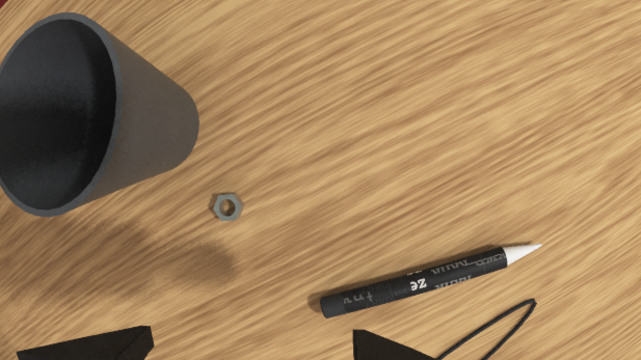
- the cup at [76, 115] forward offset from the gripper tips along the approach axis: 2.1 inches
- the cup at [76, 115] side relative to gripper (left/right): left
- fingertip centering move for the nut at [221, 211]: left: 1.4 inches, then up: 1.5 inches
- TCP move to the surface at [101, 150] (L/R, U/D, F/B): left: 4.3 inches, then up: 3.2 inches, then forward: 2.9 inches
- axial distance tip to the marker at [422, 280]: 3.2 inches
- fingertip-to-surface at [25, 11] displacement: left: 9.0 inches, then up: 8.2 inches, then forward: 4.2 inches
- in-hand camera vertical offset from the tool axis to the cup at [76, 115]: up: 4.0 inches
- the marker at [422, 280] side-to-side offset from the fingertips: right: 3.4 inches
